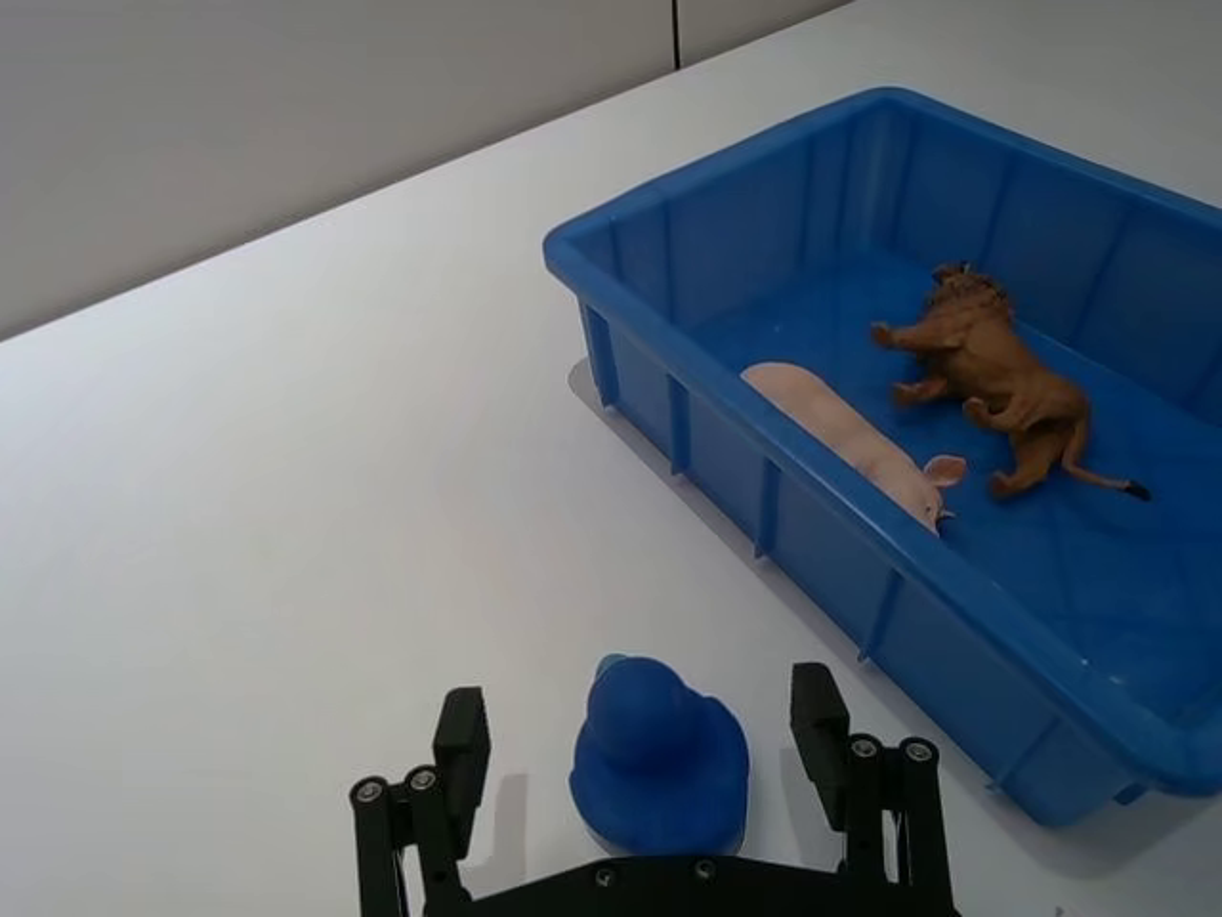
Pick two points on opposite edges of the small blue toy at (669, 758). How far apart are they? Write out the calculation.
True size ~ 4.3 cm
Opposite edges: (575, 747), (749, 769)
Size in the image = sqrt((749 - 575)**2 + (769 - 747)**2) = 175 px
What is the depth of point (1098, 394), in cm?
27.8
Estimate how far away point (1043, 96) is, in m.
0.448
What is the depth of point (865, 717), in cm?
21.4
